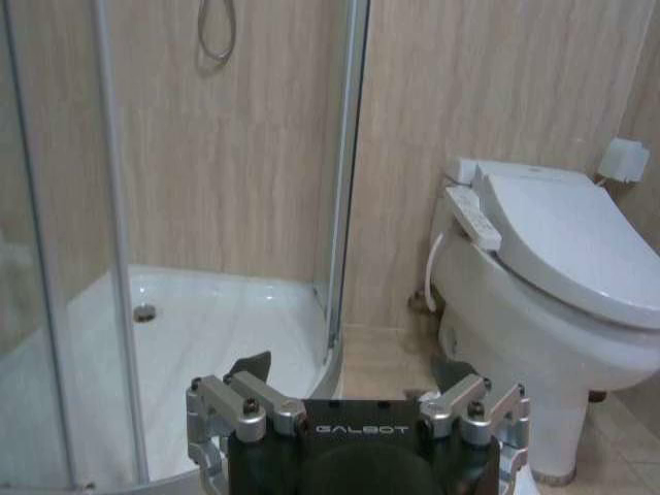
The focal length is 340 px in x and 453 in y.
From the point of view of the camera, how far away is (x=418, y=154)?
131.0 cm

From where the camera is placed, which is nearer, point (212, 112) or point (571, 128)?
point (212, 112)

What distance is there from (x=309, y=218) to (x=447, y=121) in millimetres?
597

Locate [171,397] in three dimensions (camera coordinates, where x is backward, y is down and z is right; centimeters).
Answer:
(-90.0, 29.6, -44.6)

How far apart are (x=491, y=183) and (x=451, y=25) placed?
50.4 centimetres

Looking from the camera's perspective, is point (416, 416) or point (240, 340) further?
point (240, 340)

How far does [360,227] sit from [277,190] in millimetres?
343

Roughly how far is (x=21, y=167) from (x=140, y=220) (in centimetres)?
89.0

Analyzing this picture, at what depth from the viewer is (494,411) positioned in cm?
14.0

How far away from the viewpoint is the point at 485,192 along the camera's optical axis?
1.04 meters

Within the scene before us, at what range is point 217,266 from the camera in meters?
1.34

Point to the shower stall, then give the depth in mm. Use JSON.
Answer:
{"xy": [186, 299], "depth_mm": 1245}

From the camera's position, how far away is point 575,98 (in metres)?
1.32

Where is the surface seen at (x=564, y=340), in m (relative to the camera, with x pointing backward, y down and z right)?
(-0.786, 0.157, 0.533)

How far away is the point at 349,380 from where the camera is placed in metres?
1.19

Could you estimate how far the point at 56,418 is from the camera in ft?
1.81

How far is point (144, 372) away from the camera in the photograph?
95.2 cm

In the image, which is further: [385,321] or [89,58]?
[385,321]
